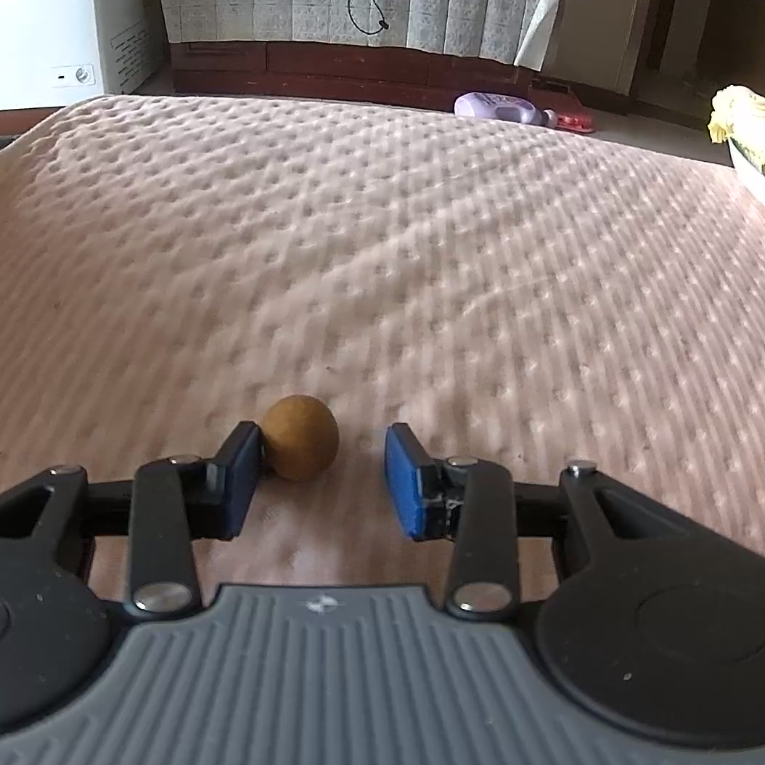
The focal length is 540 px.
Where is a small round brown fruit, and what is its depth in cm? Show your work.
Pixel: (298, 429)
Opposite edges: (293, 395), (307, 480)
Span in the image = √((307 − 293)² + (480 − 395)²) = 86 px
Physical span ≈ 2.6 cm
Depth = focal length × physical span ÷ span in the image = 540 × 2.6 ÷ 86 = 16.3 cm
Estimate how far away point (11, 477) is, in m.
0.154
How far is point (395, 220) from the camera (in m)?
0.277
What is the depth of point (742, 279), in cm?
25.9
